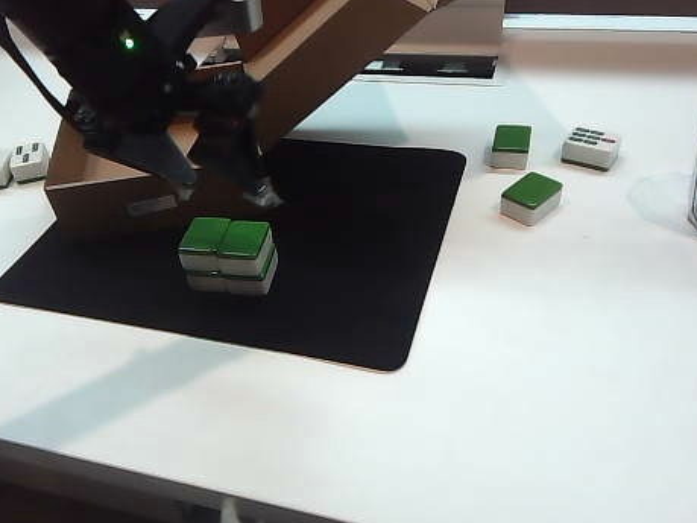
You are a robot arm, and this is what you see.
[request] What's the depth of the surface at (284, 440) in this frame, in meters? Reply in plain English.
[reply] Depth: 0.449 metres.
[request] Need depth of the surface at (653, 396) from the camera. In meters, please. Reply in plain English.
[reply] 0.459 metres from the camera.
[request] Work out how far the surface at (330, 240) is from the camera's viewpoint. In meters, please. Reply in plain English.
[reply] Maybe 0.599 metres.
[request] what is distance between the surface at (653, 396) and the surface at (421, 408)
In meters, please. Reply in plain English.
[reply] That's roughly 0.149 metres.
[request] If I'm looking through this camera, how far away is the surface at (340, 15), in meters? Reply in plain English.
[reply] Its depth is about 0.533 metres.
[request] Which is at less depth: the surface at (483, 453) or the surface at (47, 295)? Reply in plain English.
[reply] Pretty sure it's the surface at (483, 453).
[request] Could you estimate how far the surface at (421, 408) is from the camera, in meters? Reply in plain English.
[reply] 0.461 metres, roughly.
